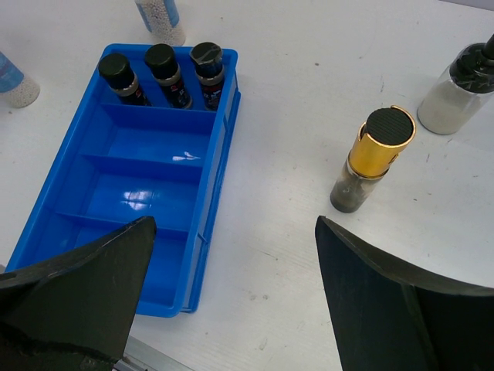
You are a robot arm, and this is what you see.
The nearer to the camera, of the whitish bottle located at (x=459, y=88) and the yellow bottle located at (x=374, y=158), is the yellow bottle.
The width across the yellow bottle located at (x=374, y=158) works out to 44 millimetres.
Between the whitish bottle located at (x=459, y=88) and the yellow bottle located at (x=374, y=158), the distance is 200 millimetres.
